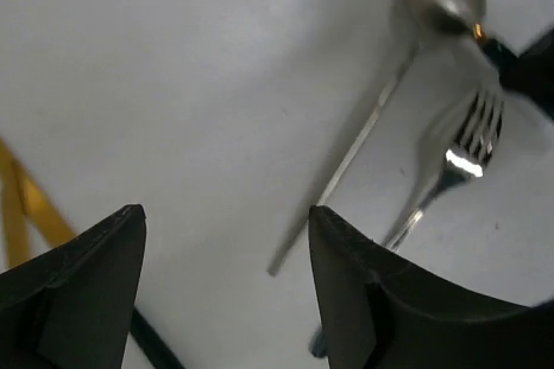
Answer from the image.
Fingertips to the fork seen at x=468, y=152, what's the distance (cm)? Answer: 19.1 cm.
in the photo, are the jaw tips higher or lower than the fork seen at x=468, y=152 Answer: Lower.
